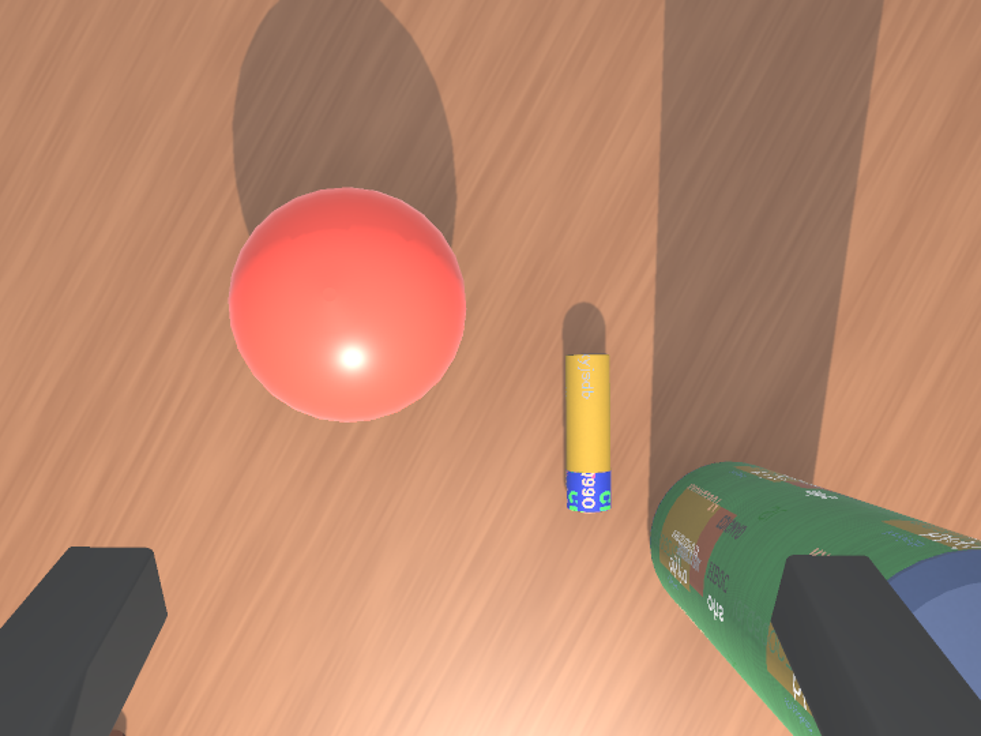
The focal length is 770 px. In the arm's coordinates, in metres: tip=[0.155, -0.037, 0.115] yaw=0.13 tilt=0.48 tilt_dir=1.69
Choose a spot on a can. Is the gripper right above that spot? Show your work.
Can: pixel (774, 517)
Where the gripper would land: (471, 442)
Offset right in the image ≈ 0.071 m
Offset up in the image ≈ -0.009 m
Image right, in the arm's axes = (cos(yaw), sin(yaw)) = (cos(0.13), sin(0.13)) = (0.992, 0.130)
Image up, in the arm's axes = (-sin(yaw), cos(yaw)) = (-0.130, 0.992)
Move = offset right × image right + offset up × image up = 0.071 × (0.992, 0.130) + (-0.009) × (-0.130, 0.992) = (0.072, 0.000) m
Target = tip + move = (0.155, -0.037) + (0.072, 0.000) = (0.227, -0.037) m
Distance to move = √(0.072² + 0.000²) = 0.072 m
Lined up (within 0.02 m)? 0.072 ≥ 0.02, so no
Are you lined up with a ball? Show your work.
Ball: pixel (348, 304)
Where the gripper would land: (471, 442)
Offset right in the image ≈ -0.030 m
Offset up in the image ≈ 0.039 m
Image right, in the arm's axes = (cos(yaw), sin(yaw)) = (cos(0.13), sin(0.13)) = (0.992, 0.130)
Image up, in the arm's axes = (-sin(yaw), cos(yaw)) = (-0.130, 0.992)
Move = offset right × image right + offset up × image up = -0.030 × (0.992, 0.130) + 0.039 × (-0.130, 0.992) = (-0.035, 0.035) m
Target = tip + move = (0.155, -0.037) + (-0.035, 0.035) = (0.120, -0.002) m
Distance to move = √((-0.035)² + 0.035²) = 0.049 m
Lined up (within 0.02 m)? 0.049 ≥ 0.02, so no
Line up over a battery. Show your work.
Battery: pixel (587, 432)
Where the gripper would land: (471, 442)
Offset right in the image ≈ 0.037 m
Offset up in the image ≈ 0.004 m
Image right, in the arm's axes = (cos(yaw), sin(yaw)) = (cos(0.13), sin(0.13)) = (0.992, 0.130)
Image up, in the arm's axes = (-sin(yaw), cos(yaw)) = (-0.130, 0.992)
Move = offset right × image right + offset up × image up = 0.037 × (0.992, 0.130) + 0.004 × (-0.130, 0.992) = (0.036, 0.009) m
Target = tip + move = (0.155, -0.037) + (0.036, 0.009) = (0.191, -0.028) m
Distance to move = √(0.036² + 0.009²) = 0.037 m
Already lined up (within 0.02 m)? 0.037 ≥ 0.02, so no
